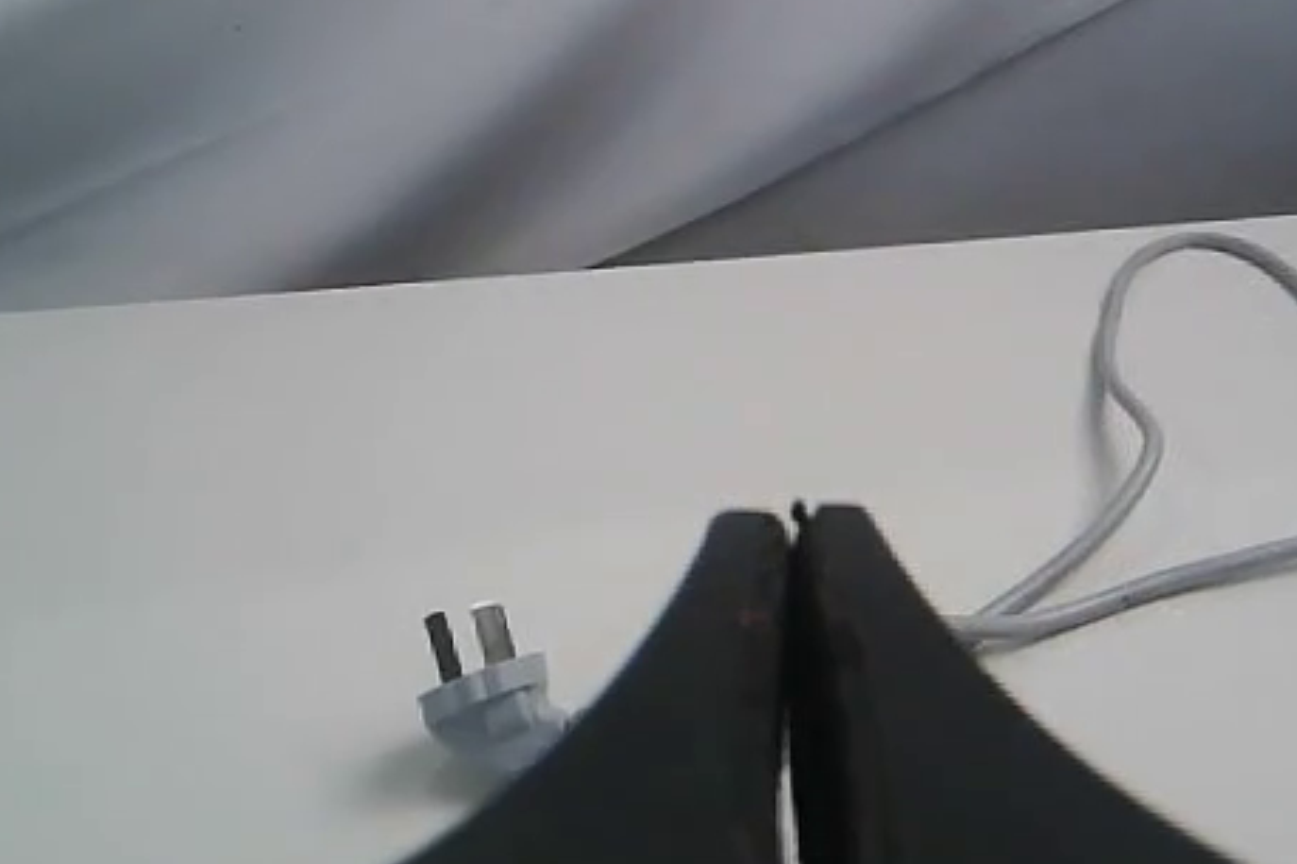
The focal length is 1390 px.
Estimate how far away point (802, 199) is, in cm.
97.6
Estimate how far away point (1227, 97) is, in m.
1.000
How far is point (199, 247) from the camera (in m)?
0.915
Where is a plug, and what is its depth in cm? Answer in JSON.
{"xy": [491, 712], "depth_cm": 38.5}
